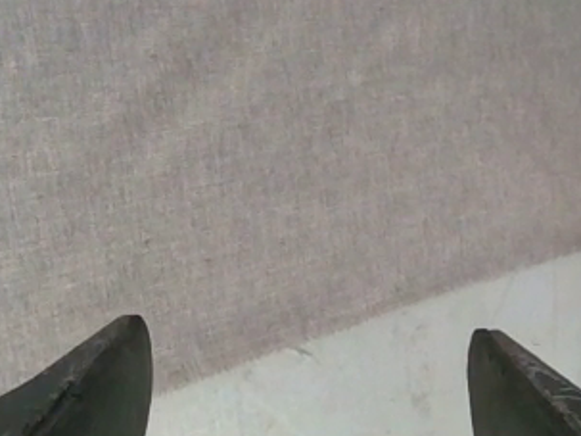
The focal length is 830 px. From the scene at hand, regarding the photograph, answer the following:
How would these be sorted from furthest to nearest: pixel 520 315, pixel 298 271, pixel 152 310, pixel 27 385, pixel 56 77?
pixel 520 315 > pixel 298 271 > pixel 152 310 > pixel 56 77 > pixel 27 385

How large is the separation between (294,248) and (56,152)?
0.380ft

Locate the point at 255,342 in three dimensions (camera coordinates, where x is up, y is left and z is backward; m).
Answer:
(-0.055, 0.015, -0.362)

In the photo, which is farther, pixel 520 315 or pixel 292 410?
pixel 520 315

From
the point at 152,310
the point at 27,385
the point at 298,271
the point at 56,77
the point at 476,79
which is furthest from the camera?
the point at 476,79

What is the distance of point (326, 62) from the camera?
377 mm

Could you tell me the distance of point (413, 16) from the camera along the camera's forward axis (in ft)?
1.330

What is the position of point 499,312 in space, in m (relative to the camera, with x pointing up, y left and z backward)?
(-0.053, -0.118, -0.458)

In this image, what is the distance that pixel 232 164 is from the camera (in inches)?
13.83

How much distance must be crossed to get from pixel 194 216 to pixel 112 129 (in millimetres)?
49

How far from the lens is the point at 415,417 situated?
426 mm

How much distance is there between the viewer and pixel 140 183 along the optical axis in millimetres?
327

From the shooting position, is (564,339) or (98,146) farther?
(564,339)

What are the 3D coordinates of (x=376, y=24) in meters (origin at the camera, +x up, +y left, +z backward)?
(0.091, -0.041, -0.393)

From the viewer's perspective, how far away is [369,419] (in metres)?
0.406

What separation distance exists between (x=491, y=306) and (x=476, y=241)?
0.041 metres

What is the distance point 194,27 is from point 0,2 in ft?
0.251

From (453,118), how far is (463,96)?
0.042ft

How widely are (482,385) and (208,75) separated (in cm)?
23.3

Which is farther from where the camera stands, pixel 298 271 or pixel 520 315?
pixel 520 315

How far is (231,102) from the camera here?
13.74 inches

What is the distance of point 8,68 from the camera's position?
0.971 ft

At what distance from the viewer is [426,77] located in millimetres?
414
